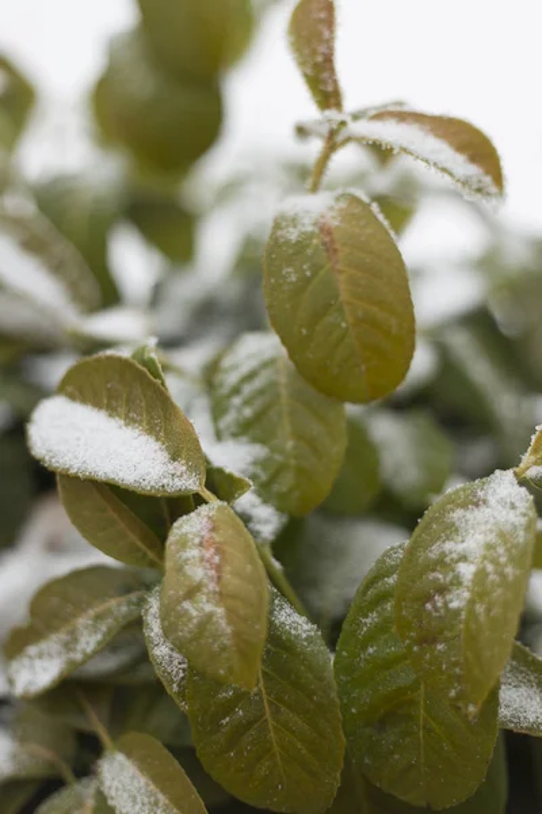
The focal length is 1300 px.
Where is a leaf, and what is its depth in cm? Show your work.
Position in the image: (403, 706)
Opposite edges: (357, 594), (446, 806)
Apparent size = √((446 − 357)² + (806 − 594)²) = 230 px
Physical size ≈ 5.8 cm
Depth = focal length × physical size ÷ apparent size = 1300 × 5.8 ÷ 230 = 32.8 cm
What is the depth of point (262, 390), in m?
0.379
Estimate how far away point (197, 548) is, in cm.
30.6
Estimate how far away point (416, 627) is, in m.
0.306
